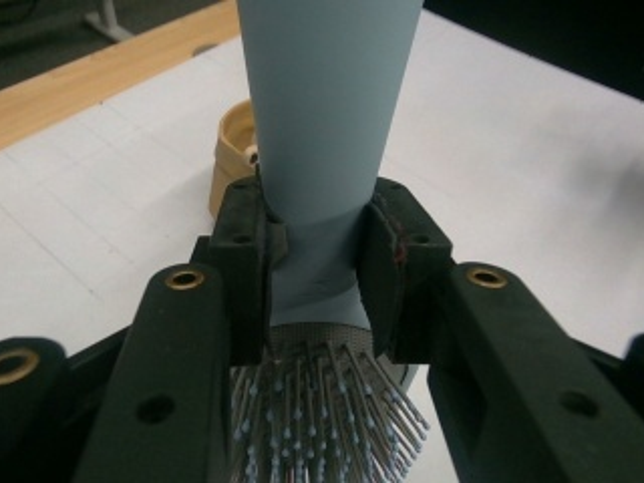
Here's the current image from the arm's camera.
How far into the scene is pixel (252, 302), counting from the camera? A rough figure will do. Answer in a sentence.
The depth is 8cm.
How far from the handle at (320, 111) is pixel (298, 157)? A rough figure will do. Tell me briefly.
Close to 1cm.
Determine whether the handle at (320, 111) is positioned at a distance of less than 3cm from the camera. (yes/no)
No.
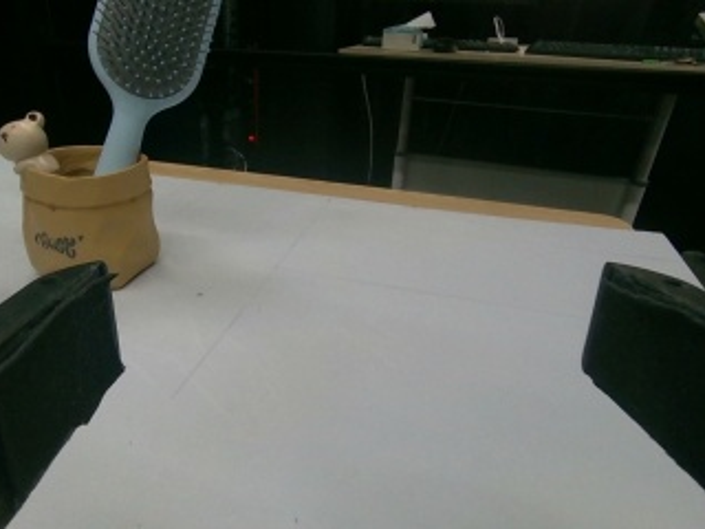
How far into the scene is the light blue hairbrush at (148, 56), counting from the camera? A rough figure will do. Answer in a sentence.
The depth is 28cm.
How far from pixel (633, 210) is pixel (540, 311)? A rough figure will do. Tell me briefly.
Close to 148cm.
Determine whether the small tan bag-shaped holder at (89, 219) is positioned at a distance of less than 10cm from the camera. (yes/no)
No.
